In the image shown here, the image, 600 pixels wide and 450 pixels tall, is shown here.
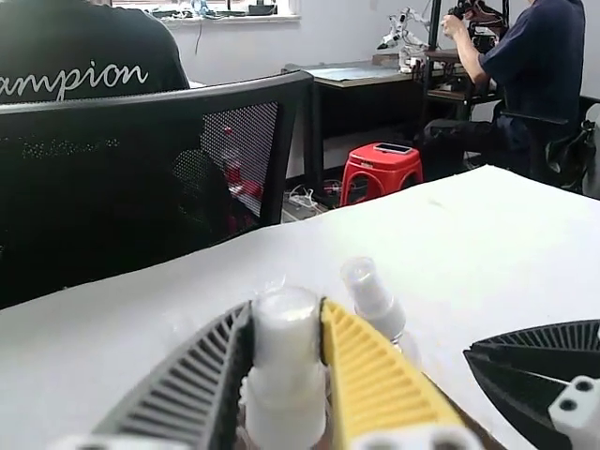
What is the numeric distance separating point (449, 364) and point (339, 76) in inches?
68.26

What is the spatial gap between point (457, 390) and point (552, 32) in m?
1.456

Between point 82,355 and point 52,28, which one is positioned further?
point 52,28

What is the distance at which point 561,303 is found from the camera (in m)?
0.391

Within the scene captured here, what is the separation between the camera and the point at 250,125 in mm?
536

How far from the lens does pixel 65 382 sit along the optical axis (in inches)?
13.14

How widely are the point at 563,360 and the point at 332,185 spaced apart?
208.3cm

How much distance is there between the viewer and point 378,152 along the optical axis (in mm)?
1675

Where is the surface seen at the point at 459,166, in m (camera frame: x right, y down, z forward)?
(0.661, -0.247, 1.771)

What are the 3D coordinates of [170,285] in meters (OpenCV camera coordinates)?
(-0.138, 0.063, 0.444)

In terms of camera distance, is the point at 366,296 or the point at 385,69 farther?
the point at 385,69

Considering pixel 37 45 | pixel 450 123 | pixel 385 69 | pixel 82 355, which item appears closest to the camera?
pixel 82 355

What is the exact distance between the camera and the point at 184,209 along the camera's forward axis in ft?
1.837

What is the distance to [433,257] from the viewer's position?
47.0 cm

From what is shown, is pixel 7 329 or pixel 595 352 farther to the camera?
pixel 7 329

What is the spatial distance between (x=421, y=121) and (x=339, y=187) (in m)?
0.552

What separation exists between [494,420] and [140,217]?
17.11 inches

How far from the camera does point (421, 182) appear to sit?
171.2 centimetres

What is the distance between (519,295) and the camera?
1.324ft

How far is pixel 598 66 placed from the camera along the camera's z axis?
218.9cm

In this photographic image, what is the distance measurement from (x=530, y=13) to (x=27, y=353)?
1607 millimetres

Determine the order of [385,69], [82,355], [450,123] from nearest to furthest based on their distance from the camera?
1. [82,355]
2. [450,123]
3. [385,69]

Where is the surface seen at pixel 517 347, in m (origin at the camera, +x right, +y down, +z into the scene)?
(0.098, 0.055, 0.192)
